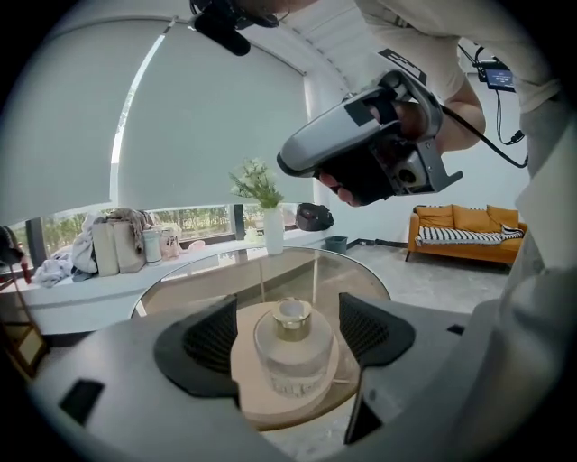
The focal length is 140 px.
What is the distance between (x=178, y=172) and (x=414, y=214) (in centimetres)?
226.5

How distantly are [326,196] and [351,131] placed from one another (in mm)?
1562

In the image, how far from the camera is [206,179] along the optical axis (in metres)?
0.849

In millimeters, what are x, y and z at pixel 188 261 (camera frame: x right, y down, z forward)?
(-576, 182, 662)

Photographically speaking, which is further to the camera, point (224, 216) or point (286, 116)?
point (286, 116)

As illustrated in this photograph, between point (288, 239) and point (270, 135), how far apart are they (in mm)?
1012

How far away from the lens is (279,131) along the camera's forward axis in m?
1.210

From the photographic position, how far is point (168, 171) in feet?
2.198

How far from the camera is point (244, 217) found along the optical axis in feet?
3.750

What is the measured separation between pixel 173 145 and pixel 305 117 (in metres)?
1.526

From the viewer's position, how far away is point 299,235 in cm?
132.3

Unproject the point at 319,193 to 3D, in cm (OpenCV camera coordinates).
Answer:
(36.8, -44.2, 162.1)

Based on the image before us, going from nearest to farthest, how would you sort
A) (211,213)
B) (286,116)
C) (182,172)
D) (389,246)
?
(182,172)
(211,213)
(286,116)
(389,246)

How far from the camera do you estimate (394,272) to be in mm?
1218

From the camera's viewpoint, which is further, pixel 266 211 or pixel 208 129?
pixel 208 129

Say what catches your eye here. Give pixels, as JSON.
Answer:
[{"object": "container", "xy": [290, 346]}]

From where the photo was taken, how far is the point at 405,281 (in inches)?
39.83

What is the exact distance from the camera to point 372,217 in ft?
7.021
